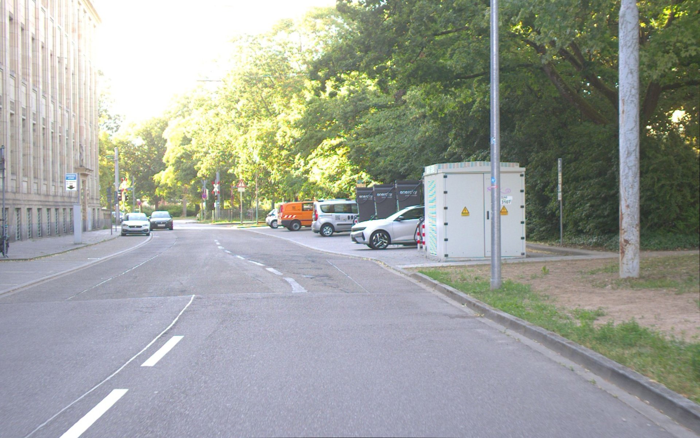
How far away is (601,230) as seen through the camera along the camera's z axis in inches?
1508

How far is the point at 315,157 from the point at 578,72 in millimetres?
44824

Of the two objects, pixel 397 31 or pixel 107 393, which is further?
pixel 397 31

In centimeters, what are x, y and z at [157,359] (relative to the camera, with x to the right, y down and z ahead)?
(-188, 142, 1234)

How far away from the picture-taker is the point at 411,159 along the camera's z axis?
6124cm

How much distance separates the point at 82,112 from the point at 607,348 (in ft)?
220

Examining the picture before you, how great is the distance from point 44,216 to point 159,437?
173ft

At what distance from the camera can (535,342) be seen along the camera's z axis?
13973mm

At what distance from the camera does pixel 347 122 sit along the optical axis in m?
74.7

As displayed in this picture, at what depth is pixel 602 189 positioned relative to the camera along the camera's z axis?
35236 millimetres

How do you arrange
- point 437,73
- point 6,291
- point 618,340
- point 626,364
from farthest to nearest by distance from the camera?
point 437,73 → point 6,291 → point 618,340 → point 626,364

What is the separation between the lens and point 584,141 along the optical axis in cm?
3877

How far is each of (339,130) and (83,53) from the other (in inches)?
648

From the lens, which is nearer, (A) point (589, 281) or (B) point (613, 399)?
(B) point (613, 399)

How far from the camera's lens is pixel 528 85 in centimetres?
4011

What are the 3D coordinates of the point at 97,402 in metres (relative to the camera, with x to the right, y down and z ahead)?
(-1.92, 1.44, 9.60)

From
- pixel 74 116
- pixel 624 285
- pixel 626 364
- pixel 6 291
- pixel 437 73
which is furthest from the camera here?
pixel 74 116

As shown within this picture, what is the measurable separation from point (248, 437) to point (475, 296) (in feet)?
38.3

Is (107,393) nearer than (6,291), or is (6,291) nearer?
(107,393)

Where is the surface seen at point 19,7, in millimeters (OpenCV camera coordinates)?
(-14074, -8812, 53527)

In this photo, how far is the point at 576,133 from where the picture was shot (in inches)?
1507

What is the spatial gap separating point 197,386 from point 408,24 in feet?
79.7

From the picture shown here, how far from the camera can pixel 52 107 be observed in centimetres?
6301
